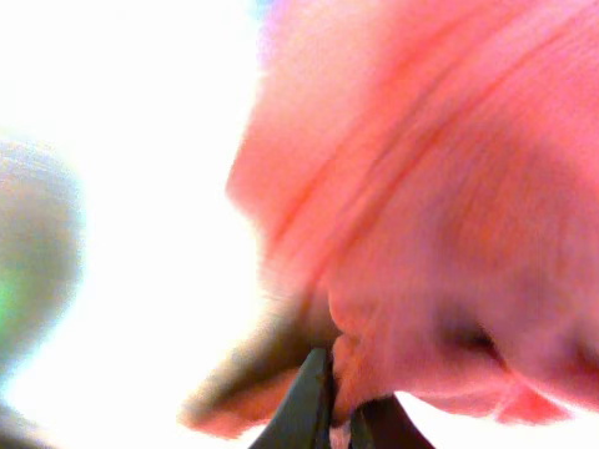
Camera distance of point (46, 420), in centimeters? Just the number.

16.3

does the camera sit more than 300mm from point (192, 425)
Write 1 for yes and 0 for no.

0

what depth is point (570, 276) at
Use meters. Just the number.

0.108

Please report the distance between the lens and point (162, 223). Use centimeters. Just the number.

10.5

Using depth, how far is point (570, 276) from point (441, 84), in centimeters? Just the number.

6.7

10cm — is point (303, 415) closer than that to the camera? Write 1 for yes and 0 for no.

1

